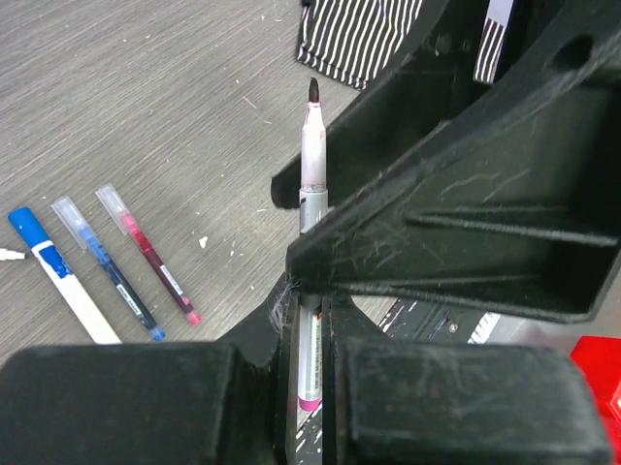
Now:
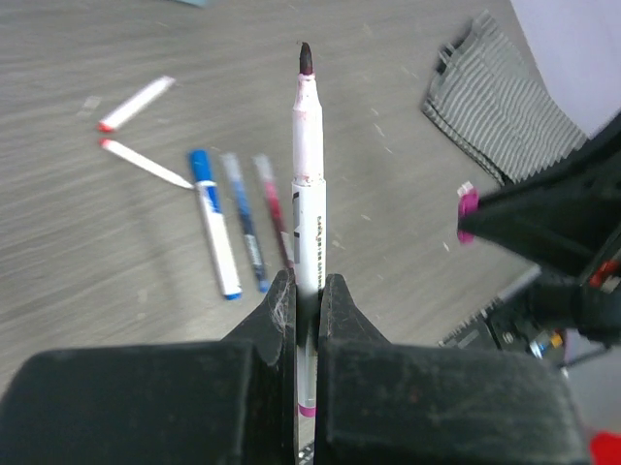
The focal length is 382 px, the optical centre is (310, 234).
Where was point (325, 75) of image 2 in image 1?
[165, 56]
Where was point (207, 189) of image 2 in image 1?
[44, 252]
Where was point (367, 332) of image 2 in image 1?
on the gripper
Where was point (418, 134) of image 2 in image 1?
[301, 90]
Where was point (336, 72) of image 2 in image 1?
[174, 49]
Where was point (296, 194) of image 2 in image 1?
moved
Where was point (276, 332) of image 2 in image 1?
on the gripper
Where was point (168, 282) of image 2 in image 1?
hidden
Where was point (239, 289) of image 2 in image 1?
hidden
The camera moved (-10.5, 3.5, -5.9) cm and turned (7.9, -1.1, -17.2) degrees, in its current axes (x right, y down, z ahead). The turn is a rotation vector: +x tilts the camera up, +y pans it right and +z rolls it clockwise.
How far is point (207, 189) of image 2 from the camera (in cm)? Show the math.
In image 1: (44, 252)
Lens distortion: small
Without the rotation = (44, 252) rotated by (-7.9, 1.1, 17.2) degrees = (53, 226)
Parallax in x = 53 − 207 = -154 px
Pixels from centre = 53 − 310 = -257 px
Depth = (focal length × move right − pixels from centre × move ahead) ÷ parallax = (382 × (-10.5) − (-257) × (-5.9)) ÷ (-154) = (-4011 − 1516.3) ÷ (-154) = -5527.3 ÷ (-154) = 35.9 cm
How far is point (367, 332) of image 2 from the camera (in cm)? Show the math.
In image 1: it moves with the camera, so can't triangulate
Estimated depth ≈ 8.8 cm
